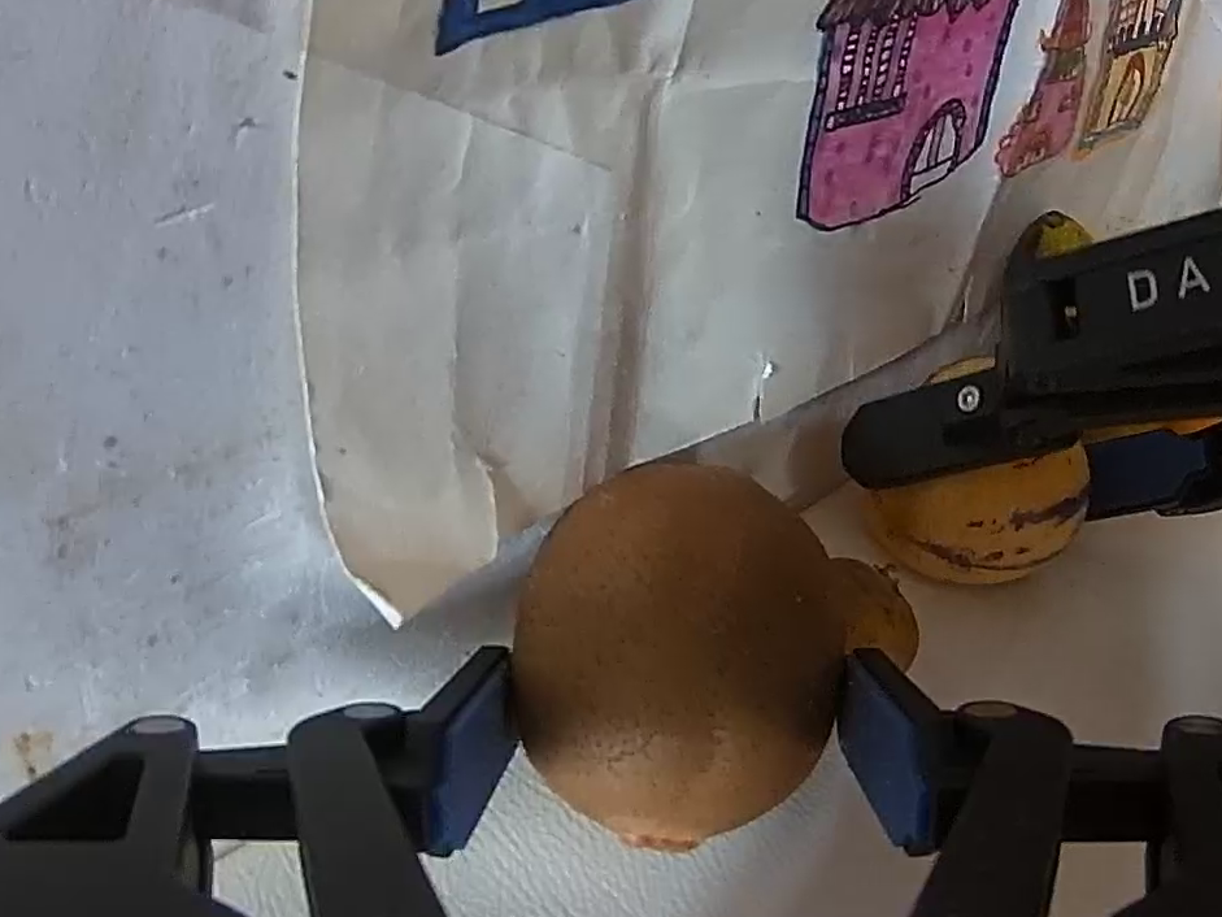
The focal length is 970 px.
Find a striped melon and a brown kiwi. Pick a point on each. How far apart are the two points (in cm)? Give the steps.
Striped melon: at (981, 534), depth: about 19.8 cm
Brown kiwi: at (675, 657), depth: about 12.9 cm
Offset in the image plane: about 6.6 cm
Depth offset = 19.8 - 12.9 = 6.9 cm
Total distance = sqrt(offset in the image plane^2 + depth offset^2) = sqrt(6.6^2 + 6.9^2) = 9.5 cm
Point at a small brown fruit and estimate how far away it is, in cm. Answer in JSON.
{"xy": [883, 612], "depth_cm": 17.5}
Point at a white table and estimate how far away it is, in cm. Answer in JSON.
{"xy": [1122, 703], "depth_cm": 19.6}
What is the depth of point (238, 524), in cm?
11.3
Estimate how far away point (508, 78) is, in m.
0.109
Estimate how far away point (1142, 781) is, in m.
0.087
